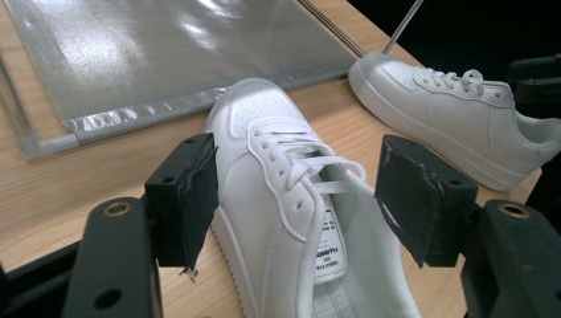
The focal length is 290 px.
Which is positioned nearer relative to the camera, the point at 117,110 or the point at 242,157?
the point at 242,157

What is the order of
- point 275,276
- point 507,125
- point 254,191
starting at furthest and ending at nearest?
point 507,125
point 254,191
point 275,276

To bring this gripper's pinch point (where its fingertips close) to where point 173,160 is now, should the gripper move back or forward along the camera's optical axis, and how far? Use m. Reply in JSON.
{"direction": "back", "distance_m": 0.022}

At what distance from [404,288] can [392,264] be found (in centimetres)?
1.5

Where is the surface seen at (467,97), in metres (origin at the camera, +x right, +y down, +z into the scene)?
(0.228, -0.075, 0.347)

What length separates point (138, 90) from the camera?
0.938ft

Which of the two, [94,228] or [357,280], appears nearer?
[94,228]

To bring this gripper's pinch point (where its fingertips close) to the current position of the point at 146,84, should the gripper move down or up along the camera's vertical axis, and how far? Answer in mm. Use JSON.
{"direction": "up", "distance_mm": 73}

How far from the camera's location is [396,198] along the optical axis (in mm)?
98

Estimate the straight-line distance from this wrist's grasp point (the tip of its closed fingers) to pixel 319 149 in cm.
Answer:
10.5

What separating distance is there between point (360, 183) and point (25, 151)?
0.777ft

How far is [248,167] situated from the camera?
0.201 meters

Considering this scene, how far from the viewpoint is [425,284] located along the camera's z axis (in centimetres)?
27.0

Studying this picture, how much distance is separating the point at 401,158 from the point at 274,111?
163 millimetres

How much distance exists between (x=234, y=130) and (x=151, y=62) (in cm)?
16.2

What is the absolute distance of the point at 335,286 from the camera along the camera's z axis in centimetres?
20.7

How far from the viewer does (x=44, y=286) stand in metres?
0.062

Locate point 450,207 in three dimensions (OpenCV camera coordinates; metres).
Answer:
(0.045, 0.013, 0.075)

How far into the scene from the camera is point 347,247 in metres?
0.211

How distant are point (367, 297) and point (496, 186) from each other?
0.307 metres

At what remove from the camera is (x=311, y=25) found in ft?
1.670

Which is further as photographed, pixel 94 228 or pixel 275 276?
pixel 275 276

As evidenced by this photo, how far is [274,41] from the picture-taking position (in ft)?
1.417

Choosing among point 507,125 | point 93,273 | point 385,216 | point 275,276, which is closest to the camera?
point 93,273

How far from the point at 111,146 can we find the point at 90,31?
0.160m

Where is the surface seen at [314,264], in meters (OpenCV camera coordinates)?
(0.017, 0.053, 0.144)

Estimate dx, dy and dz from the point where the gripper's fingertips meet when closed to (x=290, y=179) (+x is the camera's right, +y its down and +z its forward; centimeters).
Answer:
(0.1, 1.6, 5.7)
